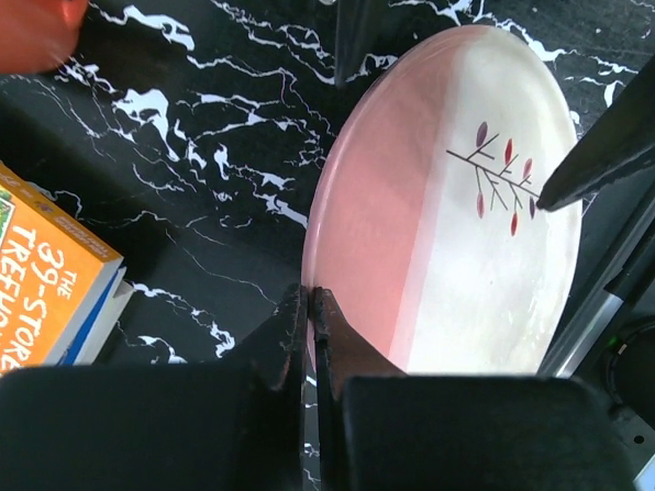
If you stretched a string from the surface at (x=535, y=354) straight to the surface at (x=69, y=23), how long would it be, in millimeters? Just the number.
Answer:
350
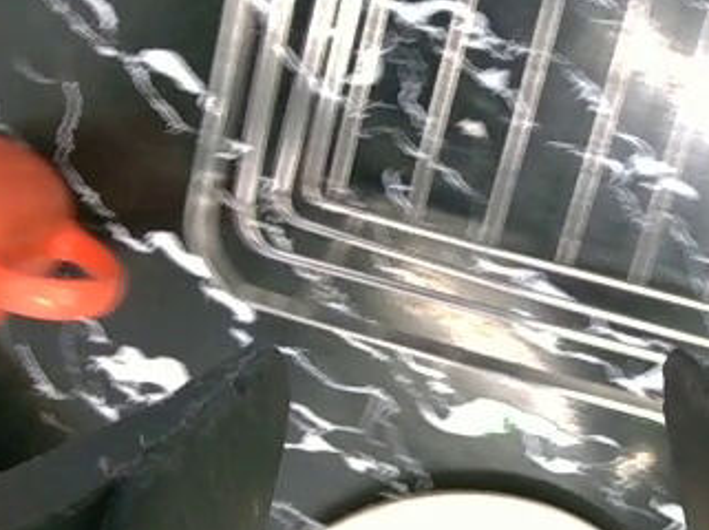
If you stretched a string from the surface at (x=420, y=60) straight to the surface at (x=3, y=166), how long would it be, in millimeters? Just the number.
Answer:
156
